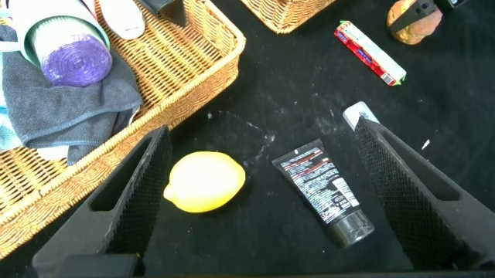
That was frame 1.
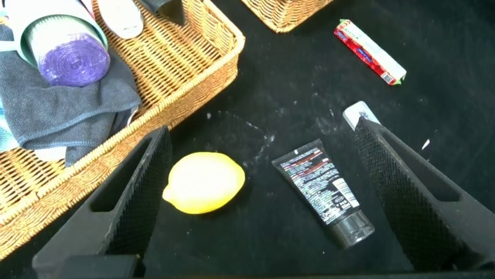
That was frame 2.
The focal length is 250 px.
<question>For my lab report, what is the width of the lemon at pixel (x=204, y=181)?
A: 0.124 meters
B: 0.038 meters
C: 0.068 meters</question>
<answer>C: 0.068 meters</answer>
